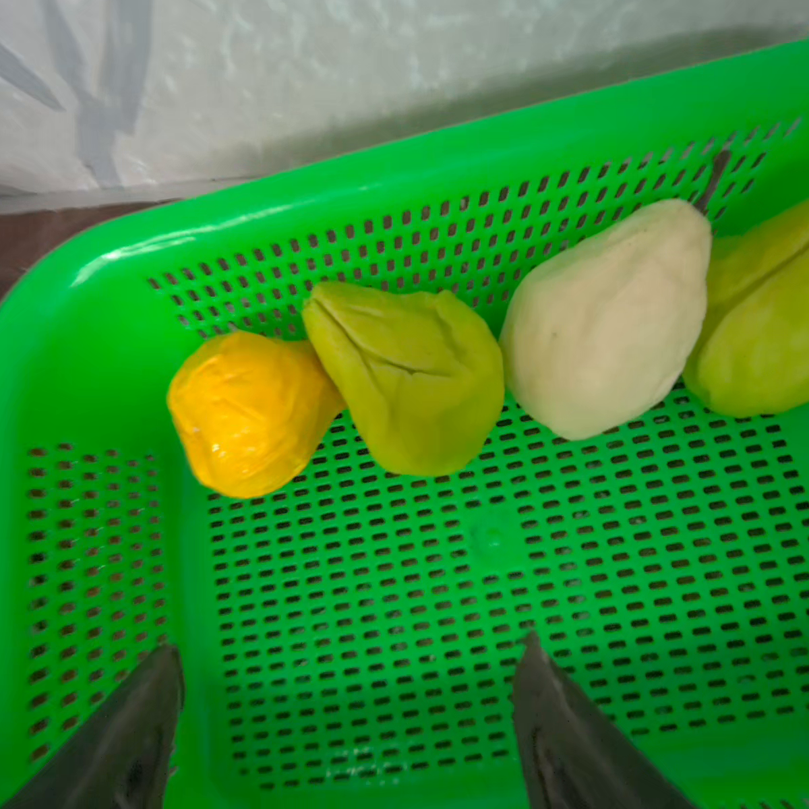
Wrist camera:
Between the green pear @ <411, 379> and the orange-yellow pear @ <250, 412>, the distance is 0.063 meters.
Width-wise, the orange-yellow pear @ <250, 412> comes in at 0.065 meters.
The green pear @ <411, 379> is roughly 0.062 meters across.
The distance from the cream pear @ <607, 328> to the yellow-green pear @ <797, 302> is 0.069 meters.
